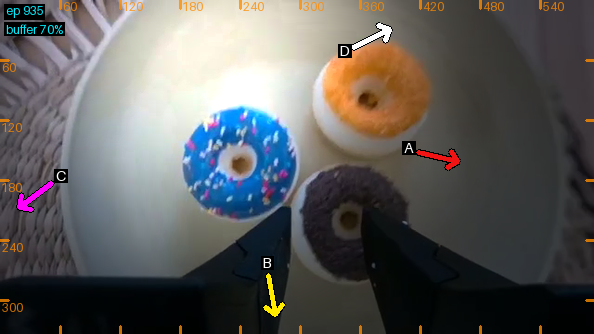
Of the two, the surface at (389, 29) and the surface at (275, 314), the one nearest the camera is the surface at (275, 314).
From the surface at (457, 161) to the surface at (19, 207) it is 21 cm.
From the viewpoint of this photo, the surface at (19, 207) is 14 cm away.
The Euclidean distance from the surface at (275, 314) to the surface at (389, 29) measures 14 cm.
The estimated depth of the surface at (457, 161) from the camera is 14 cm.
